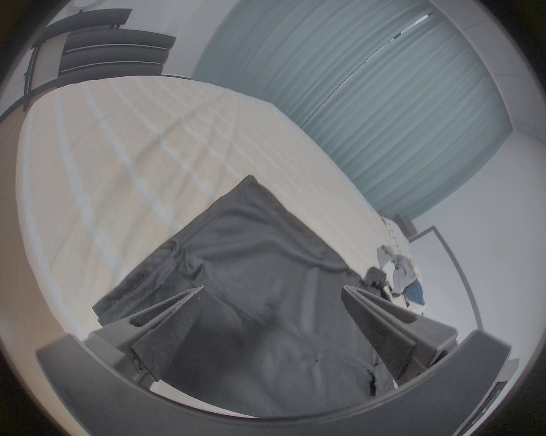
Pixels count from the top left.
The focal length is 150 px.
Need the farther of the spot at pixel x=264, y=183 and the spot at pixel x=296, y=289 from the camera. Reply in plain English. The spot at pixel x=264, y=183, I'd say.
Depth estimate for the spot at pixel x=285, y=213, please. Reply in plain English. 28.2 cm or so.
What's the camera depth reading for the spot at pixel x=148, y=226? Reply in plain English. Somewhere near 13.3 cm.
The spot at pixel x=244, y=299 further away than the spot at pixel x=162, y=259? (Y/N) Y
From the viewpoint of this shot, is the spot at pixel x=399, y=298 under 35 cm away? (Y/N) N
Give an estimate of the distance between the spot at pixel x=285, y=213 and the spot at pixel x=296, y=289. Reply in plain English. Approximately 14.0 cm.
